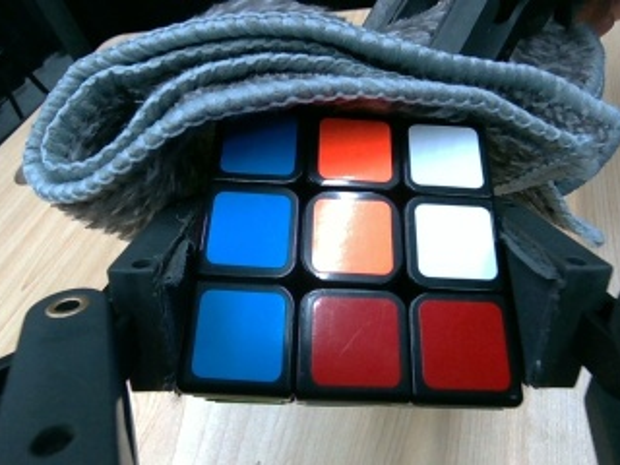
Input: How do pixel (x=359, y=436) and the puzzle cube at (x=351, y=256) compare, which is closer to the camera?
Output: The puzzle cube at (x=351, y=256).
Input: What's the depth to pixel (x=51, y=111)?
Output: 9.5 cm.
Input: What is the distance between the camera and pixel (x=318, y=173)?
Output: 8.9 cm.
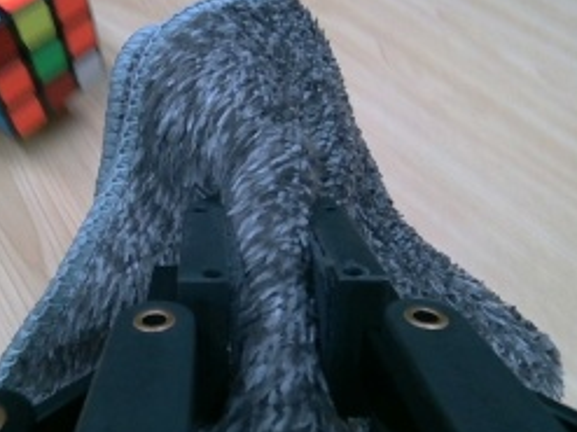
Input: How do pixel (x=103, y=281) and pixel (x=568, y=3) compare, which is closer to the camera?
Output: Pixel (x=103, y=281).
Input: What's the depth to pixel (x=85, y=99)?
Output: 25.7 cm.
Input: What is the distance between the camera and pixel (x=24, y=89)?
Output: 19.9 cm.
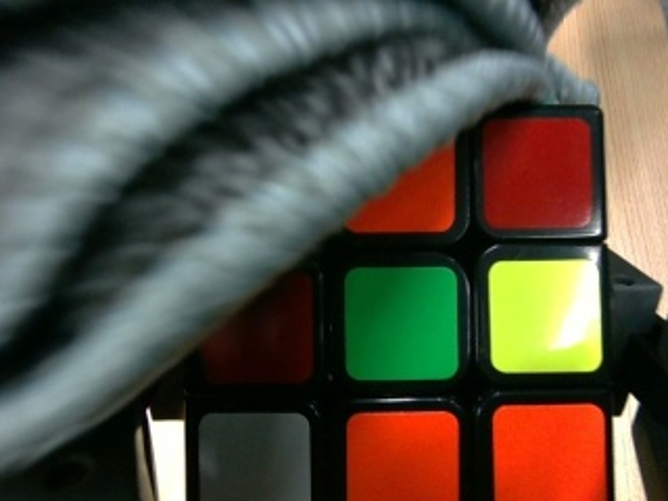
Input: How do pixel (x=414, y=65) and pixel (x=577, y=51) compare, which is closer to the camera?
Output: Pixel (x=414, y=65).
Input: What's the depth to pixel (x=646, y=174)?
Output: 19.6 cm.
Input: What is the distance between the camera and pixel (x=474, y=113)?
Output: 6.9 cm.
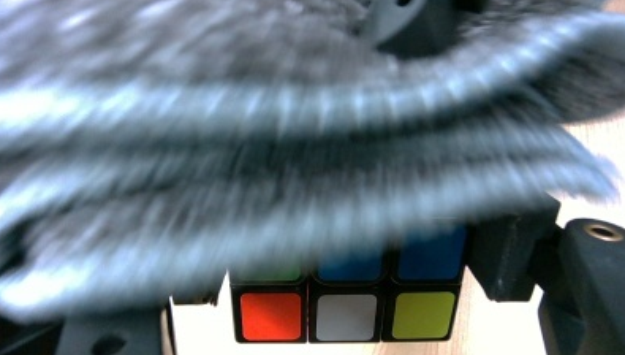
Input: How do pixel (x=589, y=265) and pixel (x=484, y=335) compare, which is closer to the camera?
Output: Pixel (x=589, y=265).
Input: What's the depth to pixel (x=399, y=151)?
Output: 6.1 cm.
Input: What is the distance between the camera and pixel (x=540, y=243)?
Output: 7.2 cm.
